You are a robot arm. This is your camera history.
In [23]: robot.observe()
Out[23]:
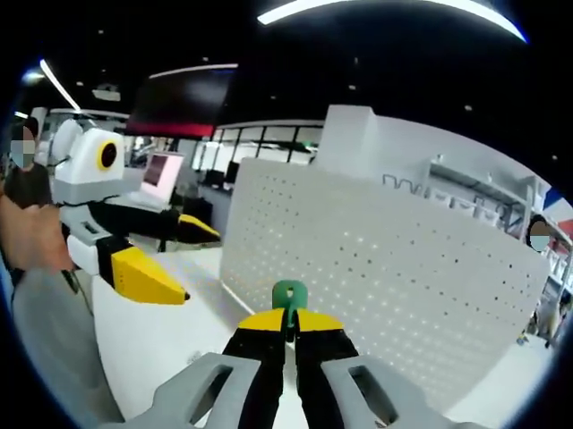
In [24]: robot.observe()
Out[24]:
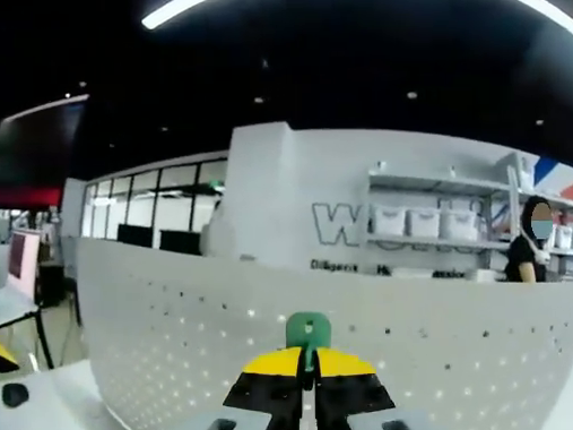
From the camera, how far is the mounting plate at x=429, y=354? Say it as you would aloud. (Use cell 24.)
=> twelve centimetres
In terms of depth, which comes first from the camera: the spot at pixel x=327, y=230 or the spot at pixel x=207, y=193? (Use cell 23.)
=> the spot at pixel x=327, y=230
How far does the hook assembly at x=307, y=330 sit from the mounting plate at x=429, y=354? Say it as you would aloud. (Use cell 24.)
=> nine centimetres
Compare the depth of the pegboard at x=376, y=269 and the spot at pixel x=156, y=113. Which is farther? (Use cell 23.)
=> the spot at pixel x=156, y=113
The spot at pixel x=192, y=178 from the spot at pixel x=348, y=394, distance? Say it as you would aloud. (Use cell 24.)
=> four hundred nineteen centimetres
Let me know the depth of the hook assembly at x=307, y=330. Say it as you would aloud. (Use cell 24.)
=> twelve centimetres
